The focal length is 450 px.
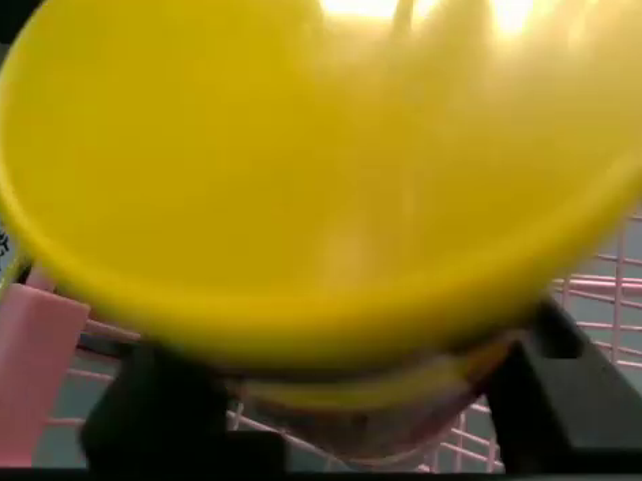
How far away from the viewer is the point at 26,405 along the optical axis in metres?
0.158

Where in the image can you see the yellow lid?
[342, 172]

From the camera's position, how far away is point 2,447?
0.151 metres

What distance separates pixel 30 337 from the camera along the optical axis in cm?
15.8

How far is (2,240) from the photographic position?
0.445m

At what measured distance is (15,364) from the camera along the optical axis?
155 millimetres

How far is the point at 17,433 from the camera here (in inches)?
6.12
